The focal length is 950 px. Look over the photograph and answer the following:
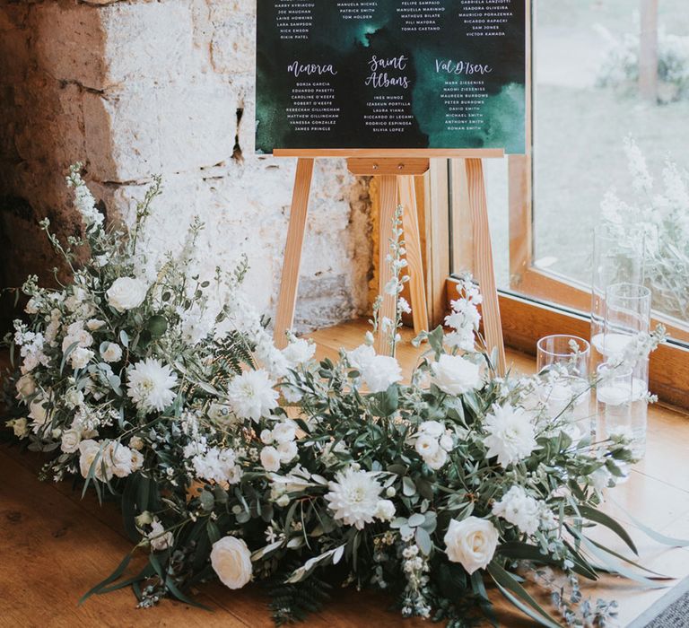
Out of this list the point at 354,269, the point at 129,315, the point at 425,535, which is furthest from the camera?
the point at 354,269

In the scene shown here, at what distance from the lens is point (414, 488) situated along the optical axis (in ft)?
6.12

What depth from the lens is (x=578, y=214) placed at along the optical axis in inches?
119

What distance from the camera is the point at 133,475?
2.16m

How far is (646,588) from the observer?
1.95 m

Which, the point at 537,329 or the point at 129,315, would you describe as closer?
the point at 129,315

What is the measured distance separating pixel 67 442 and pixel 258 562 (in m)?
0.56

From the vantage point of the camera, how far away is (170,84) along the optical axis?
2908mm

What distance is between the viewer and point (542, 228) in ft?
10.2

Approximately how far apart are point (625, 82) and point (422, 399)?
136cm

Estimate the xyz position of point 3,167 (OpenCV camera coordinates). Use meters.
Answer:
(-1.21, -0.52, 3.37)

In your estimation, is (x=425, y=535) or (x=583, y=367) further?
(x=583, y=367)

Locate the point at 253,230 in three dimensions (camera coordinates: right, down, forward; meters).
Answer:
(-0.31, -0.28, 3.24)

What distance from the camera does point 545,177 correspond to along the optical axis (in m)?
3.06

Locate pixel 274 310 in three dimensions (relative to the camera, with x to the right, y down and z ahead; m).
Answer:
(-0.25, -0.01, 3.38)

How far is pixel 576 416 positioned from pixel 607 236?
0.75m

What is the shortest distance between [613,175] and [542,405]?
1.15 m

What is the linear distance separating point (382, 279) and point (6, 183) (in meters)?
1.50

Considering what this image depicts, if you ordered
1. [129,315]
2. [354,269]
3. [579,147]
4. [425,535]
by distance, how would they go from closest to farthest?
[425,535], [129,315], [579,147], [354,269]

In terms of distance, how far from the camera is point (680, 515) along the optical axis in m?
2.25

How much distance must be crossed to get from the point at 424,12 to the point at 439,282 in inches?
44.3

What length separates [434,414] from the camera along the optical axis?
192 centimetres

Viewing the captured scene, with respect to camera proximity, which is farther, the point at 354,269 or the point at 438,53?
the point at 354,269
